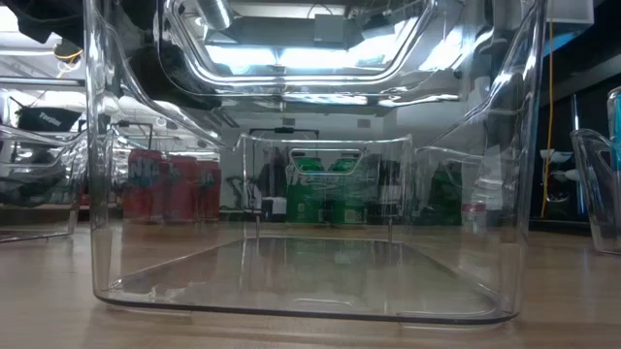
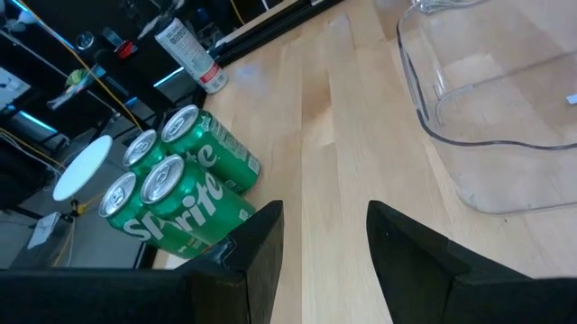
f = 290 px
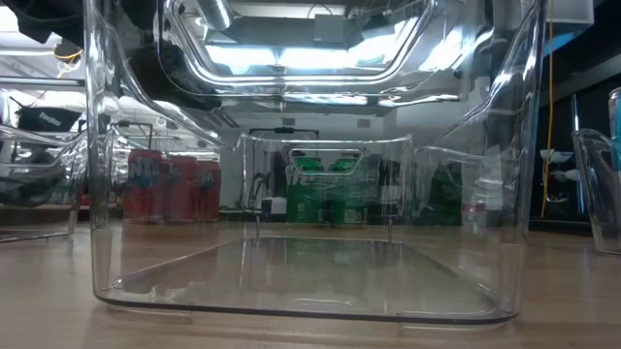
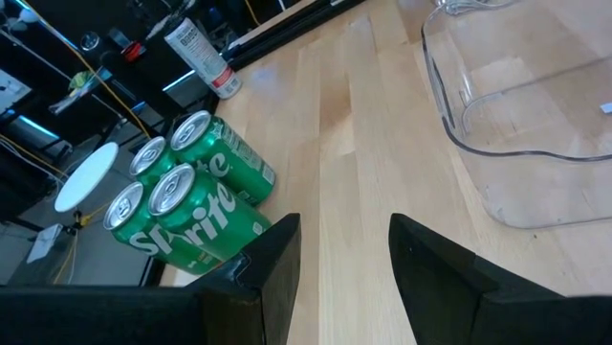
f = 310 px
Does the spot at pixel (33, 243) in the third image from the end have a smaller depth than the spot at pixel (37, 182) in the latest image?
yes

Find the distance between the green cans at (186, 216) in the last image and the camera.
about 0.27 meters

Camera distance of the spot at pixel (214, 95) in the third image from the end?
about 0.63 meters

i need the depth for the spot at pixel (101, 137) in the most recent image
about 4.20 meters

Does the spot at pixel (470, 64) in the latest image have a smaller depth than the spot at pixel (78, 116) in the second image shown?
yes

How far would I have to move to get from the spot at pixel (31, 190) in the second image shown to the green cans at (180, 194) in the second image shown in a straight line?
about 4.72 meters

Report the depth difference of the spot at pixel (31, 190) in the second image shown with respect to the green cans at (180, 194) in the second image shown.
about 3.43 meters

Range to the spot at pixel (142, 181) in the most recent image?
about 0.33 meters

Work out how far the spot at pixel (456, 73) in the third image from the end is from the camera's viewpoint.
about 0.32 meters

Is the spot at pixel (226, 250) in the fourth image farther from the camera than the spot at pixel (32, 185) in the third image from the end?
no

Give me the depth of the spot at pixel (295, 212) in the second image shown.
about 0.33 meters

